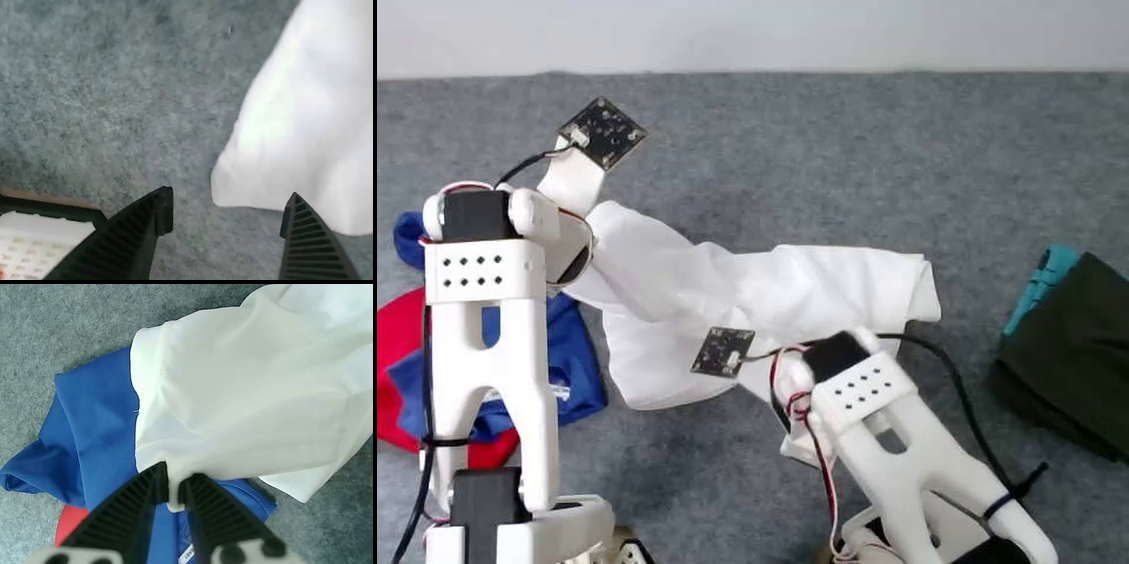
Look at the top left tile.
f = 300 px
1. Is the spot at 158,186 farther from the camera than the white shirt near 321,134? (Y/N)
Y.
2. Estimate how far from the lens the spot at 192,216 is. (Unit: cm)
17.3cm.
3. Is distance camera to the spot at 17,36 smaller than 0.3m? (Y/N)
Y.
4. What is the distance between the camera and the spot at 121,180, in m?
0.165m.
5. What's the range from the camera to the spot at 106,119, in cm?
14.9cm.
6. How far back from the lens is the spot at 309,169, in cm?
15.1cm.
